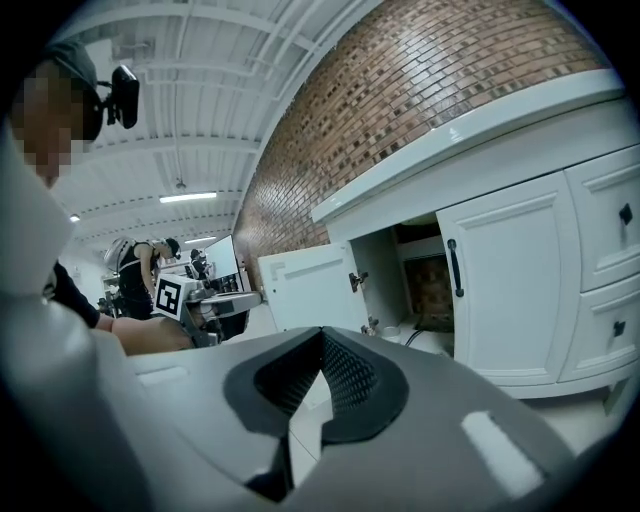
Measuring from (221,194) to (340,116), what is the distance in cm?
366.0

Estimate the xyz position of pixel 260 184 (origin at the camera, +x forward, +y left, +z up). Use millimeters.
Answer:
(2518, 1116, 1264)

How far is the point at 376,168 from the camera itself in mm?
326

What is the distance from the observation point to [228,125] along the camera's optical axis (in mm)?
1745

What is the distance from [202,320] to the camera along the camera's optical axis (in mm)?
204

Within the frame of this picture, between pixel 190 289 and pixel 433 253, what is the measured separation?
890 mm

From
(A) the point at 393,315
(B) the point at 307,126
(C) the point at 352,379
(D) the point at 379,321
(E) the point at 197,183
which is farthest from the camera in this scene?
(E) the point at 197,183

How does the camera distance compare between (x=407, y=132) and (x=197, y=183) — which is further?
(x=197, y=183)

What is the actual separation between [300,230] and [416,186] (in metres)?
1.511

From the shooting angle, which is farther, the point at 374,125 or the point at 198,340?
the point at 374,125

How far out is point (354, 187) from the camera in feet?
1.256

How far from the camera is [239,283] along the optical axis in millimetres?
3616

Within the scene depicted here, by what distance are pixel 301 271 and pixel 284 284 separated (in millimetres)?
56

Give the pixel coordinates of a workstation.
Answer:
(225, 291)

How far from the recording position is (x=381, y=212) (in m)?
0.376

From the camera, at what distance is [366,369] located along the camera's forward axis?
61mm

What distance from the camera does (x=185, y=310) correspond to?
0.616 ft

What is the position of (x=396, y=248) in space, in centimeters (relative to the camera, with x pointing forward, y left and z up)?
(79.0, -41.8, 2.8)
